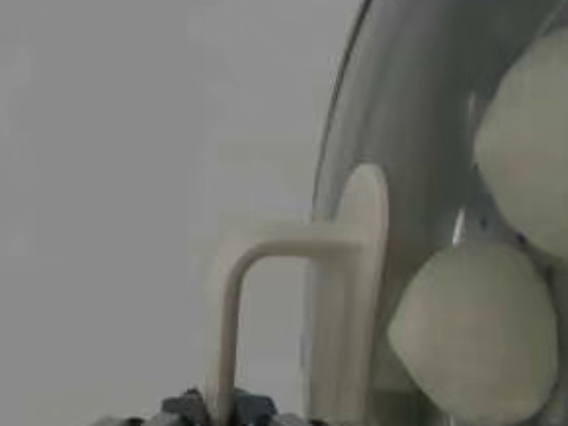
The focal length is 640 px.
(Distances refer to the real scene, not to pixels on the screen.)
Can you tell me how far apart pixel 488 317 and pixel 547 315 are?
0.021 metres

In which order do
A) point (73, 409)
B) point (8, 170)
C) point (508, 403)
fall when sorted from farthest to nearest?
point (73, 409)
point (8, 170)
point (508, 403)

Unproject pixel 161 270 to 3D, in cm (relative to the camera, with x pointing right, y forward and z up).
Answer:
(-9.1, 46.2, -4.2)

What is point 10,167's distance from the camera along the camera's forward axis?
426 millimetres

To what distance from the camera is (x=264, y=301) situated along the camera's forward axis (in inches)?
19.16

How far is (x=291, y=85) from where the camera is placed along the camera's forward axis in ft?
1.523

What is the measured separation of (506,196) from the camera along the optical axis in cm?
21.9

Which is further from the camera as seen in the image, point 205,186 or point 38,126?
point 205,186

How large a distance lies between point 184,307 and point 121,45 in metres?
0.192

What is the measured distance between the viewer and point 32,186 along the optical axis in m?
0.430

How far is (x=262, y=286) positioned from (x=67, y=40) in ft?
0.735

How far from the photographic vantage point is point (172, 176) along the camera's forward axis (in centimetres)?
45.3

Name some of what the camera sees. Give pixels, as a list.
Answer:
- lid handle [227,315]

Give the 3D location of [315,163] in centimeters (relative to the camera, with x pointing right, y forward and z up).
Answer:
(2.0, 47.5, 3.5)

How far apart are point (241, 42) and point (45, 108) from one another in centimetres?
14.3

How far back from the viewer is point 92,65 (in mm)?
431

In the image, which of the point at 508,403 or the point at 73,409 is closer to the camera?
the point at 508,403

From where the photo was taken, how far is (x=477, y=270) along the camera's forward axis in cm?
27.0
